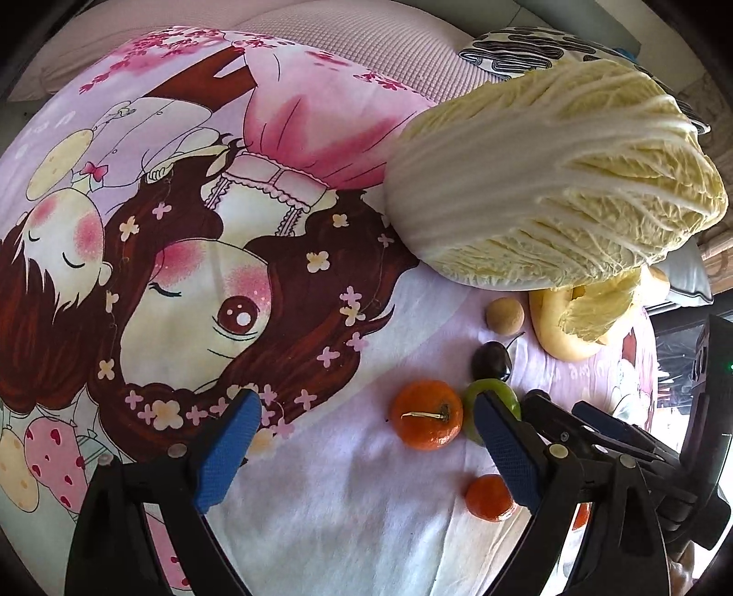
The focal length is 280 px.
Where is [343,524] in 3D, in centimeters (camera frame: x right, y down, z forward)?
(-1.2, 11.3, 12.0)

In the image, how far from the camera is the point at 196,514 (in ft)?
0.144

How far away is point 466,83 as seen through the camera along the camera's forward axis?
0.262 meters

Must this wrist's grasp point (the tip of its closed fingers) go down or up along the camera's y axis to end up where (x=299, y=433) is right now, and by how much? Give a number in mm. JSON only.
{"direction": "down", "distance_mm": 22}

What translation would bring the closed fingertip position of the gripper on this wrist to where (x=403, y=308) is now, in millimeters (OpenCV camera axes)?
(22, -38, 28)

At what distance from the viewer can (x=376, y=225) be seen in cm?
16.4

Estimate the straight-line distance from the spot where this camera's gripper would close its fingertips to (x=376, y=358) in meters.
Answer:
0.021

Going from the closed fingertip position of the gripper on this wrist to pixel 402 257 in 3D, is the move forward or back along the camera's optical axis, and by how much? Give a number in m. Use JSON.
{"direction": "forward", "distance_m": 0.035}

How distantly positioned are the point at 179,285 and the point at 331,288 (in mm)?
80

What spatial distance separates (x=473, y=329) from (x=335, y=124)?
0.176 m

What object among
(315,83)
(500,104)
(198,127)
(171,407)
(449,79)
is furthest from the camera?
(449,79)

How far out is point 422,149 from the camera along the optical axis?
0.105 metres

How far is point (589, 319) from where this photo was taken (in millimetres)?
114

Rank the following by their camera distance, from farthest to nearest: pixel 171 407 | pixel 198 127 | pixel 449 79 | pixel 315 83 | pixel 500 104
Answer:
pixel 449 79 > pixel 315 83 > pixel 198 127 > pixel 171 407 > pixel 500 104

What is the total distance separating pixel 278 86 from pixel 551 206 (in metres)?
0.217

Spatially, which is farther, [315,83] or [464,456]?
[315,83]

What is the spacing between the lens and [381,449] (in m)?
0.137

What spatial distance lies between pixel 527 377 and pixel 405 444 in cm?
11.0

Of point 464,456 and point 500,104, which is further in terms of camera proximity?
point 464,456

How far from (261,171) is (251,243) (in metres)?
0.047

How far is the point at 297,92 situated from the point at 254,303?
0.176m

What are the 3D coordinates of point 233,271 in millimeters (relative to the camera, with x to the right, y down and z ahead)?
(-66, -22, 128)

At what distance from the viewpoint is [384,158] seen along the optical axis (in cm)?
18.2

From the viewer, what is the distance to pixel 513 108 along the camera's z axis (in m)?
0.068

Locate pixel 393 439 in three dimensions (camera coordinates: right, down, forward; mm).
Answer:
(15, 67, 141)

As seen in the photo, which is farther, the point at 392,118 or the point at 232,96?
the point at 392,118

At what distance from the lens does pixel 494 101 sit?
0.075m
